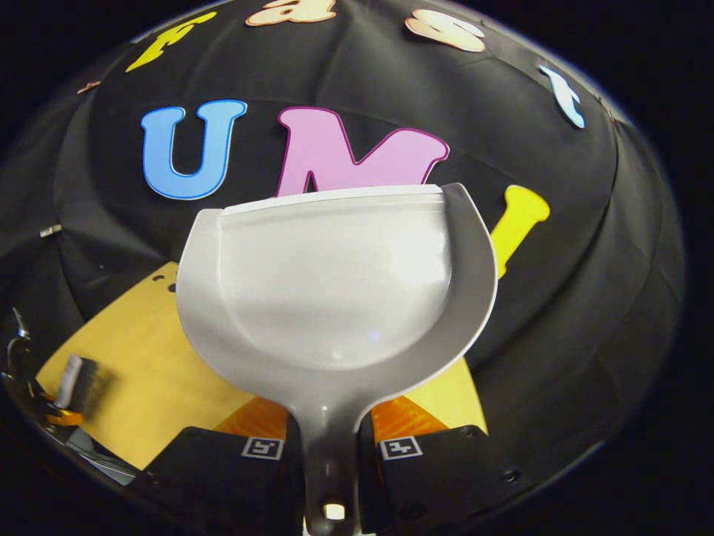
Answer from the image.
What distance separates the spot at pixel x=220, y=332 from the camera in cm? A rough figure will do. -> 13 centimeters, roughly.
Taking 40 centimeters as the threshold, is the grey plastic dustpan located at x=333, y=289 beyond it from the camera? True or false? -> false
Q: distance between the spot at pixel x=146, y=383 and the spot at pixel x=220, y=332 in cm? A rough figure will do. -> Straight line: 31 centimeters.
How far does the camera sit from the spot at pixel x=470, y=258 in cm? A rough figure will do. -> I'd say 14 centimeters.
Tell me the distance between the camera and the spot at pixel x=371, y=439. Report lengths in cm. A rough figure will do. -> I'd estimate 7 centimeters.
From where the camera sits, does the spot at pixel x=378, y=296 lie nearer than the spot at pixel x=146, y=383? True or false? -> true
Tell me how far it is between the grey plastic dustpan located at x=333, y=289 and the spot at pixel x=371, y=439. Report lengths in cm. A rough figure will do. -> Approximately 10 centimeters.
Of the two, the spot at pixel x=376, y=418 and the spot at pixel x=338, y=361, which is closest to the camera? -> It's the spot at pixel x=376, y=418.
